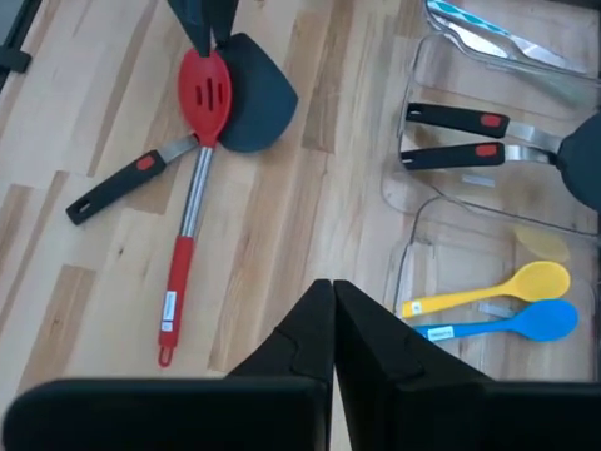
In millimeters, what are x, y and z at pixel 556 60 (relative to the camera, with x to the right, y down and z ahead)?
(330, -213, 527)

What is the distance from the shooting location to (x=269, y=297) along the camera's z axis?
0.432 meters

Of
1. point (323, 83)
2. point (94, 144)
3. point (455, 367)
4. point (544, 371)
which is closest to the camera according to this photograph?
point (455, 367)

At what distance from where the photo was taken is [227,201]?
45.7 cm

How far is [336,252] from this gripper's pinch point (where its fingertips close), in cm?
34.1

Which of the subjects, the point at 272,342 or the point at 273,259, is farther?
the point at 273,259

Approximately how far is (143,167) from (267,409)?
1.453 feet

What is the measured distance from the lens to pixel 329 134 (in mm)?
485

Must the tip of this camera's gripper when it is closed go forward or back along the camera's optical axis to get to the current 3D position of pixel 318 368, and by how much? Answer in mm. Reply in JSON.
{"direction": "back", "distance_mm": 48}

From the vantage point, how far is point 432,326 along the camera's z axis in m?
0.421

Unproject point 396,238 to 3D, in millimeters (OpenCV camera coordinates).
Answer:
(107, 15, 456)

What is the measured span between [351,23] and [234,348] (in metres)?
0.427

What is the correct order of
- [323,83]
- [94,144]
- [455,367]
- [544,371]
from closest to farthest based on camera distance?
[455,367], [544,371], [94,144], [323,83]

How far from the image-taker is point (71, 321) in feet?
1.354

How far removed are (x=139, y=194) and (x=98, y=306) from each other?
127 millimetres

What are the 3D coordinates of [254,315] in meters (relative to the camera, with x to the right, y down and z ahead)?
(-0.048, 0.094, 0.426)

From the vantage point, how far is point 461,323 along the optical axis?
16.95 inches

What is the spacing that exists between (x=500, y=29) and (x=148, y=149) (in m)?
0.472

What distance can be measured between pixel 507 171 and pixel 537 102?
0.107 meters

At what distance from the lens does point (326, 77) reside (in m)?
0.506

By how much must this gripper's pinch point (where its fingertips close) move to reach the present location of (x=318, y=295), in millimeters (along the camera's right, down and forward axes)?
(-5, -3, -15)

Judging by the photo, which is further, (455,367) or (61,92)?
(61,92)

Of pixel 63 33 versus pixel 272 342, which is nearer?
pixel 272 342

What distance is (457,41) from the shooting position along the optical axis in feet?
1.724

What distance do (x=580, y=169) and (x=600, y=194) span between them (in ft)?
0.106

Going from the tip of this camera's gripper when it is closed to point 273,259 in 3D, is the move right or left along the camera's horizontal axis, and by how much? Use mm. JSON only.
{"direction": "left", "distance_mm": 38}

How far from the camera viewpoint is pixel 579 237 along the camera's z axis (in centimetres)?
46.7
